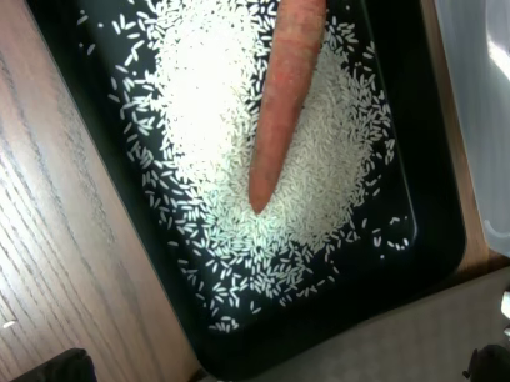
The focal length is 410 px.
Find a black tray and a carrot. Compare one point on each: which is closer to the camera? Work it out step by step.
Black tray: at (381, 282), depth ≈ 29.3 cm
Carrot: at (298, 36), depth ≈ 21.5 cm
Comparison: 21.5 < 29.3
Closer: carrot
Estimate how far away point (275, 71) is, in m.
0.224
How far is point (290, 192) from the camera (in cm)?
26.4
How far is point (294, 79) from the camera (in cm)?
22.4
